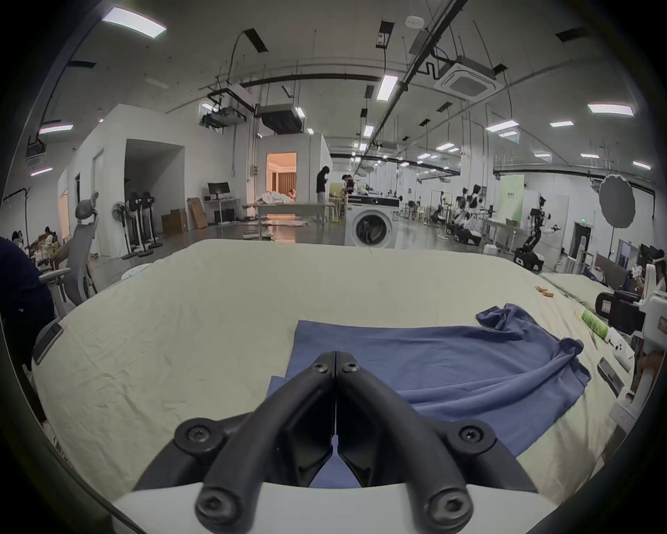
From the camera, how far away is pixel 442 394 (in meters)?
0.230

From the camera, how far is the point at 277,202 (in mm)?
2101

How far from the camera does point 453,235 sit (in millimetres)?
5117

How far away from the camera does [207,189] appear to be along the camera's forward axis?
4.938 m

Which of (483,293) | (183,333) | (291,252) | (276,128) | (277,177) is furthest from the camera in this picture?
(277,177)

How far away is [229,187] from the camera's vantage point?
532.3cm

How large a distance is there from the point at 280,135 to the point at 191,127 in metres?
3.213

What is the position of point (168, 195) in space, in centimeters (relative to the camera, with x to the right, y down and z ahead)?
(-461.3, -201.3, 397.0)

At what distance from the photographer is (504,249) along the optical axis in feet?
13.693

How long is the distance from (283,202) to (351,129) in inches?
314.25

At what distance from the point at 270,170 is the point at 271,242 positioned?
699.3 centimetres

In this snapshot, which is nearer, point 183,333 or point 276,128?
point 183,333

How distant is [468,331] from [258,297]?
1.674ft

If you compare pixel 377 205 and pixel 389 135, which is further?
pixel 389 135

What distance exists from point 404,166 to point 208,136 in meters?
7.354

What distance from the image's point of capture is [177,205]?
408.3 centimetres

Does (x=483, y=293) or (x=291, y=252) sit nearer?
(x=483, y=293)

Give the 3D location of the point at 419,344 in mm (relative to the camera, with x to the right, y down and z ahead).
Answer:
(165, 149, 339)

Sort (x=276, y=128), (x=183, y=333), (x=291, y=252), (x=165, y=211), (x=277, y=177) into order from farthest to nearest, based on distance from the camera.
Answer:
(x=277, y=177) > (x=276, y=128) > (x=165, y=211) > (x=291, y=252) > (x=183, y=333)

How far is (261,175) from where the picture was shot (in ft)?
21.005

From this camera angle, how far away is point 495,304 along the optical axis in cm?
47.8

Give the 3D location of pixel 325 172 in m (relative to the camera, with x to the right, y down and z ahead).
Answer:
(-0.249, -2.699, 5.176)

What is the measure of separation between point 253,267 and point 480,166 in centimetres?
799.9
